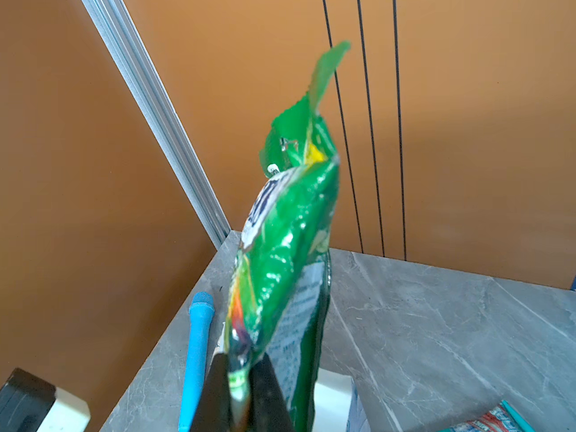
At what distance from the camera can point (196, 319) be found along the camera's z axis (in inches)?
21.72

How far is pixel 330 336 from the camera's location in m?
0.519

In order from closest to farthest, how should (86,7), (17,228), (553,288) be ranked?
(17,228), (86,7), (553,288)

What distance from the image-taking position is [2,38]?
1.086ft

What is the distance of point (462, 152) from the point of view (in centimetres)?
41.9

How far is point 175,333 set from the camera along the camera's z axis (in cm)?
58.5

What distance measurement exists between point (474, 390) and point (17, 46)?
0.740 meters

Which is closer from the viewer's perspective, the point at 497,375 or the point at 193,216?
the point at 497,375

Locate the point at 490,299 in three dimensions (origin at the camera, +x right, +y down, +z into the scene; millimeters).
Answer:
(294, 114, 510)

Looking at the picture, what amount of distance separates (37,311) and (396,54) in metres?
0.601

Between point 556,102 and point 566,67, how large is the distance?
34 mm

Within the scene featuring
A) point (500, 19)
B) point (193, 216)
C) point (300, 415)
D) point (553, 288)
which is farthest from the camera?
point (193, 216)

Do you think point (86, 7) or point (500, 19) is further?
point (86, 7)

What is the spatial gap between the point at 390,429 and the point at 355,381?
0.211 feet

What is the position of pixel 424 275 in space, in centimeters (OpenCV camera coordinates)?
(22.4, 9.2, 56.1)

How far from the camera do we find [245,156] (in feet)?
1.870

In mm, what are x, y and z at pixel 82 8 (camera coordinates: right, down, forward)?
(-326, -309, 413)

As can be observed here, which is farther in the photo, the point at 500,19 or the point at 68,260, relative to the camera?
the point at 68,260

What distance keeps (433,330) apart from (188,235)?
1.627 feet

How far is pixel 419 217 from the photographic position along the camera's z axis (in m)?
0.515

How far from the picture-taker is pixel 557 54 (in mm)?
322

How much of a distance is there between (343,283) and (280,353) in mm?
512

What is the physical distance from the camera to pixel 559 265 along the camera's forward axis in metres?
0.480
